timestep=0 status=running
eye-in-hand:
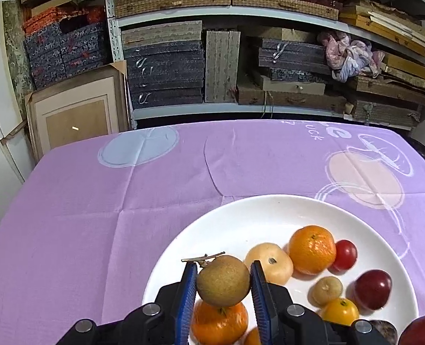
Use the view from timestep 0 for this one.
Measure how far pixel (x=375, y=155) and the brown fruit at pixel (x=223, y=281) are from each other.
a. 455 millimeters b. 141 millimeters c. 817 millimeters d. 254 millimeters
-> a
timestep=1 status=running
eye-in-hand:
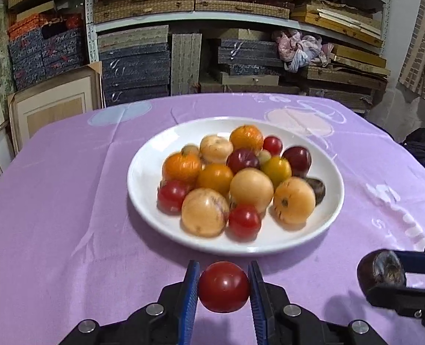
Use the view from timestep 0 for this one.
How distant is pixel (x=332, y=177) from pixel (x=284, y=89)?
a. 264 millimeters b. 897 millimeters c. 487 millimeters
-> b
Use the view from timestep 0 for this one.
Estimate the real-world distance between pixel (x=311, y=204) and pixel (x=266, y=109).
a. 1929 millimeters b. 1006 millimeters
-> b
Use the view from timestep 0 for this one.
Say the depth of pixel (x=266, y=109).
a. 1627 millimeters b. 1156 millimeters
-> b
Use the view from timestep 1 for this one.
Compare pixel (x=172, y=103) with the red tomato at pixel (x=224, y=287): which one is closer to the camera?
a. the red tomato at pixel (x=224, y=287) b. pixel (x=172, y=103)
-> a
